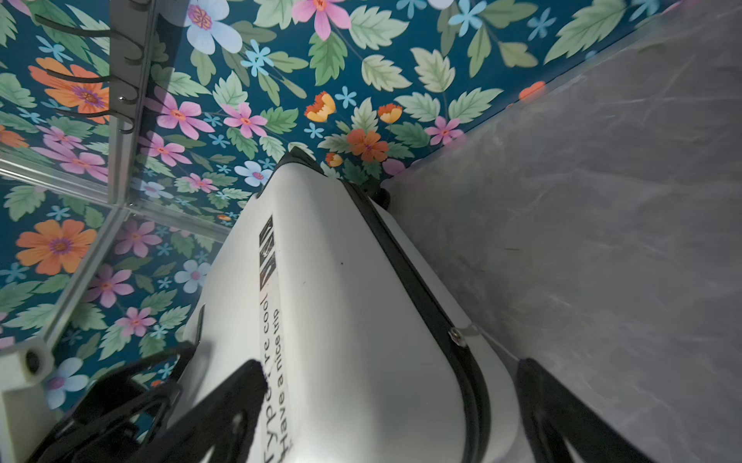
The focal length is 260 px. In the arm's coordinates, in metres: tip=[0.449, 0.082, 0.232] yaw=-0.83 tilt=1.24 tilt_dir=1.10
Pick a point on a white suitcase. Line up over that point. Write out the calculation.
White suitcase: at (325, 299)
Going straight down, the gripper lands at: (567, 395)
Error right in the picture ≈ -0.074 m
Error up in the picture ≈ 0.048 m
Picture right, in the arm's axes = (cos(yaw), sin(yaw)) = (cos(-0.83), sin(-0.83)) = (0.675, -0.738)
Picture up, in the arm's axes = (-sin(yaw), cos(yaw)) = (0.738, 0.675)
Move = error right × picture right + error up × picture up = -0.074 × (0.675, -0.738) + 0.048 × (0.738, 0.675) = (-0.015, 0.087) m
Target = tip + move = (0.449, 0.082) + (-0.015, 0.087) = (0.434, 0.169) m
Length of the move = √((-0.015)² + 0.087²) = 0.088 m
Lined up to begin with (within 0.02 m)? 0.088 ≥ 0.02, so no
